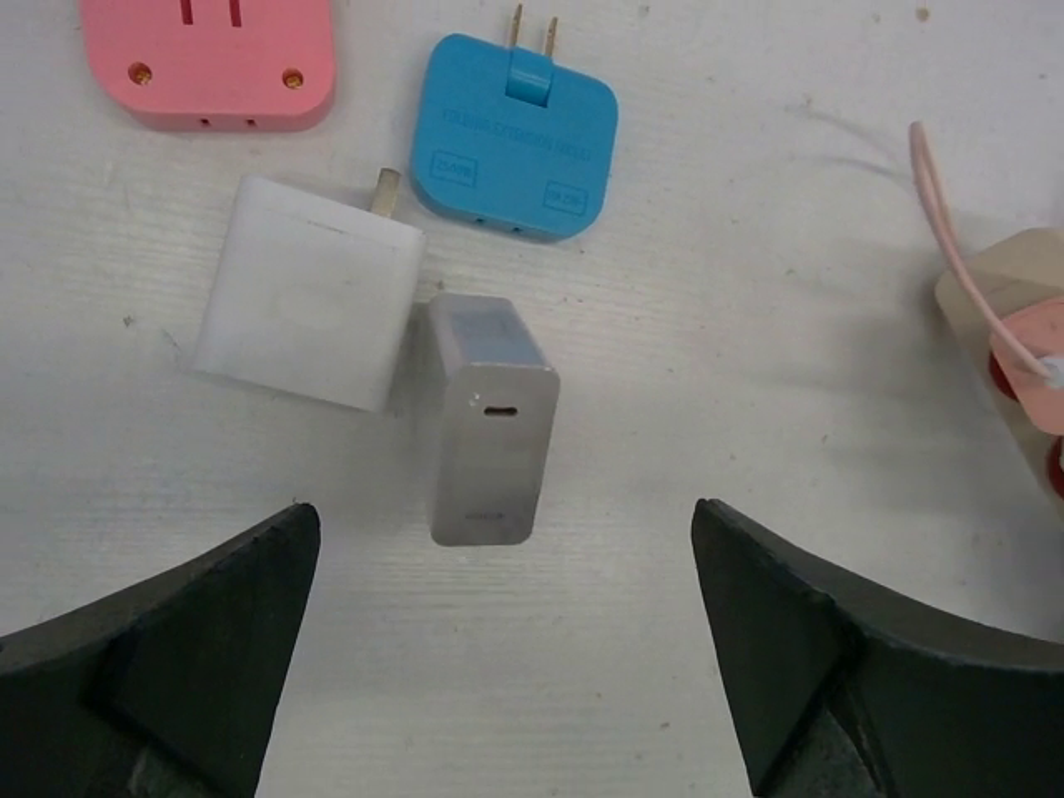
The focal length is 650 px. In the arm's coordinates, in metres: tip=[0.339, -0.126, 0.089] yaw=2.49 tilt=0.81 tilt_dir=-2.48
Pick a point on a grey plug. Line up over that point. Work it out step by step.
Grey plug: at (487, 419)
Spot straight below the gripper: (494, 499)
Gap right in the image ≈ -0.003 m
Gap up in the image ≈ 0.020 m
Image right, in the arm's axes = (cos(yaw), sin(yaw)) = (cos(2.49), sin(2.49)) = (-0.795, 0.606)
Image up, in the arm's axes = (-sin(yaw), cos(yaw)) = (-0.606, -0.795)
Move = gap right · image right + gap up · image up = -0.003 · (-0.795, 0.606) + 0.020 · (-0.606, -0.795) = (-0.010, -0.018) m
Target = tip + move = (0.339, -0.126) + (-0.010, -0.018) = (0.329, -0.144) m
Length of the move = √((-0.010)² + (-0.018)²) = 0.021 m
Lined up already (within 0.02 m)? 0.021 ≥ 0.02, so no
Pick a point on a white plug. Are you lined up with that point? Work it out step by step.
White plug: at (310, 293)
Spot straight below the gripper: (494, 499)
Gap right in the image ≈ -0.045 m
Gap up in the image ≈ 0.054 m
Image right, in the arm's axes = (cos(yaw), sin(yaw)) = (cos(2.49), sin(2.49)) = (-0.795, 0.606)
Image up, in the arm's axes = (-sin(yaw), cos(yaw)) = (-0.606, -0.795)
Move = gap right · image right + gap up · image up = -0.045 · (-0.795, 0.606) + 0.054 · (-0.606, -0.795) = (0.003, -0.070) m
Target = tip + move = (0.339, -0.126) + (0.003, -0.070) = (0.342, -0.196) m
Length of the move = √(0.003² + (-0.070)²) = 0.070 m
Lined up (within 0.02 m)? 0.070 ≥ 0.02, so no
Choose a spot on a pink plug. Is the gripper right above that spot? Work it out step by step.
Pink plug: at (208, 59)
Spot straight below the gripper: (494, 499)
Gap right in the image ≈ -0.072 m
Gap up in the image ≈ 0.120 m
Image right, in the arm's axes = (cos(yaw), sin(yaw)) = (cos(2.49), sin(2.49)) = (-0.795, 0.606)
Image up, in the arm's axes = (-sin(yaw), cos(yaw)) = (-0.606, -0.795)
Move = gap right · image right + gap up · image up = -0.072 · (-0.795, 0.606) + 0.120 · (-0.606, -0.795) = (-0.015, -0.139) m
Target = tip + move = (0.339, -0.126) + (-0.015, -0.139) = (0.324, -0.265) m
Length of the move = √((-0.015)² + (-0.139)²) = 0.140 m
Lined up (within 0.02 m)? 0.140 ≥ 0.02, so no
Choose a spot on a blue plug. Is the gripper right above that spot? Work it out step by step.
Blue plug: at (512, 138)
Spot straight below the gripper: (494, 499)
Gap right in the image ≈ 0.016 m
Gap up in the image ≈ 0.106 m
Image right, in the arm's axes = (cos(yaw), sin(yaw)) = (cos(2.49), sin(2.49)) = (-0.795, 0.606)
Image up, in the arm's axes = (-sin(yaw), cos(yaw)) = (-0.606, -0.795)
Move = gap right · image right + gap up · image up = 0.016 · (-0.795, 0.606) + 0.106 · (-0.606, -0.795) = (-0.077, -0.075) m
Target = tip + move = (0.339, -0.126) + (-0.077, -0.075) = (0.262, -0.201) m
Length of the move = √((-0.077)² + (-0.075)²) = 0.107 m
Lined up (within 0.02 m)? 0.107 ≥ 0.02, so no
